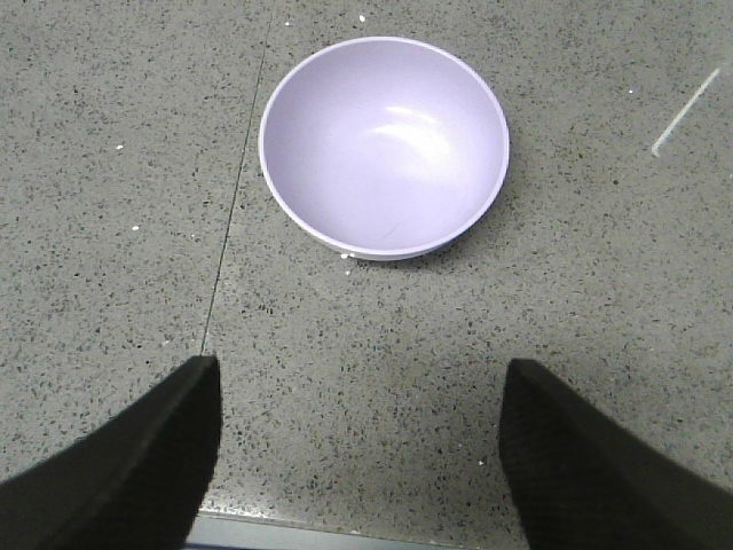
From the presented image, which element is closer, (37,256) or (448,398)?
(448,398)

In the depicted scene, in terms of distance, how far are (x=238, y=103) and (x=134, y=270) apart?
129mm

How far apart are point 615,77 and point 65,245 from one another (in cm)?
37.3

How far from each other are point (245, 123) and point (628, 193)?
0.817 ft

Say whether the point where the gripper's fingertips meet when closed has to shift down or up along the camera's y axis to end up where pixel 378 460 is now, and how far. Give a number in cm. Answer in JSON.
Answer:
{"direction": "down", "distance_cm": 7.8}

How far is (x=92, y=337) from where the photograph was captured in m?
0.33

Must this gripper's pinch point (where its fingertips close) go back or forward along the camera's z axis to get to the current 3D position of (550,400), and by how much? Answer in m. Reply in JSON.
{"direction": "back", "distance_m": 0.023}

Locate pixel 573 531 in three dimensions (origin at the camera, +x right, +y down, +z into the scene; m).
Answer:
(0.031, 0.041, 0.086)

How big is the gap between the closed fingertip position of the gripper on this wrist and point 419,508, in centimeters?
20.3

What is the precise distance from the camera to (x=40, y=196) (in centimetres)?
35.6

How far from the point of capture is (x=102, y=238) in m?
0.35

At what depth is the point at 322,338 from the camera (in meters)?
0.32

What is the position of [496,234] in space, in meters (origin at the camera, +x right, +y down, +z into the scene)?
(0.079, -0.014, 0.348)

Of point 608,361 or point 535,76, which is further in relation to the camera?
point 535,76

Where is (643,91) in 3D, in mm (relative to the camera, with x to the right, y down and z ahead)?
(187, -112, 388)

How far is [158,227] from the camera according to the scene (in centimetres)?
34.9

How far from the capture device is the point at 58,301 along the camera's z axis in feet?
1.09

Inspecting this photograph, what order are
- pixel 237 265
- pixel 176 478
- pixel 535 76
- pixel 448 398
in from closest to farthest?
pixel 176 478
pixel 448 398
pixel 237 265
pixel 535 76

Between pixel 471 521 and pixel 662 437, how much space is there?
0.11 metres

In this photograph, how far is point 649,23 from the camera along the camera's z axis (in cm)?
40.9

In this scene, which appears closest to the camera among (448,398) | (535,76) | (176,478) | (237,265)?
(176,478)

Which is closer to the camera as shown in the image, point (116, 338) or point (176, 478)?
point (176, 478)

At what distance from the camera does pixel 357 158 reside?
0.35m

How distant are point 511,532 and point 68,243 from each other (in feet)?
0.98

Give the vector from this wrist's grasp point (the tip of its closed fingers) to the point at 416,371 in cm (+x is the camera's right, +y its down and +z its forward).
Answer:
(2.8, 3.5, 19.8)

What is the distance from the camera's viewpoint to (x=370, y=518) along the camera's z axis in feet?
0.96

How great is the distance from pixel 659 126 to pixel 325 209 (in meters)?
0.23
